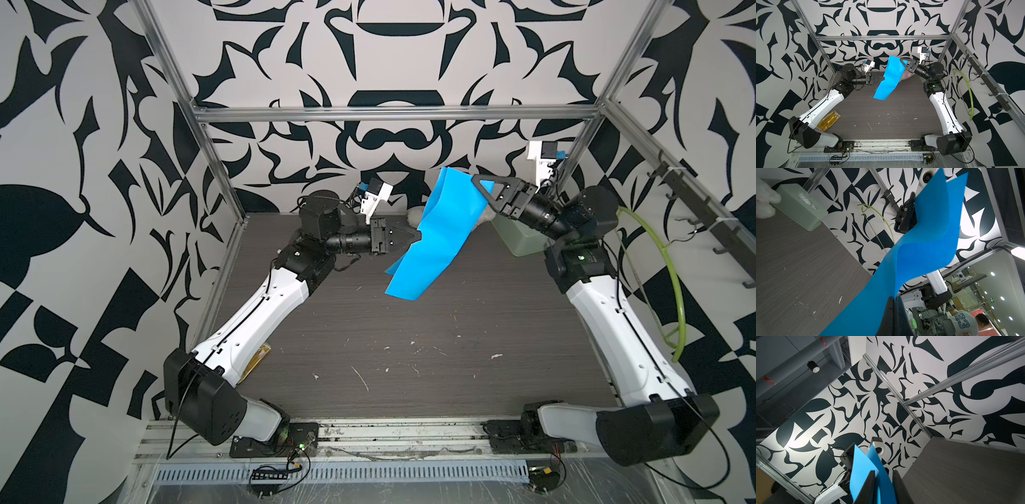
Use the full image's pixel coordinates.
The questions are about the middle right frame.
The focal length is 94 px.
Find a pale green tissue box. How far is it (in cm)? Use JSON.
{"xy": [798, 207], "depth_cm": 45.1}
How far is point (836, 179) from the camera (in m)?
0.594
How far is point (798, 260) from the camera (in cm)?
40.6
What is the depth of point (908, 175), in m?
0.562
